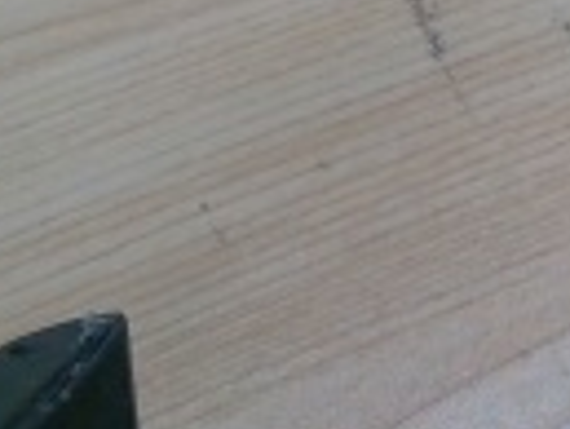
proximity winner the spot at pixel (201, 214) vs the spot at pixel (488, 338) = The spot at pixel (488, 338).
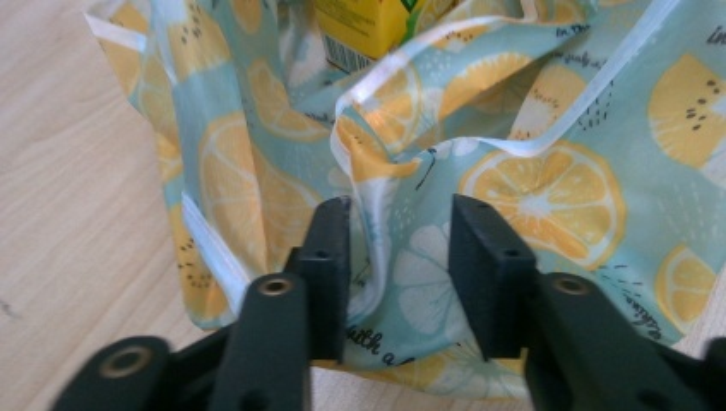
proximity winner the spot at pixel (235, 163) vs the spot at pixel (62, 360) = The spot at pixel (235, 163).
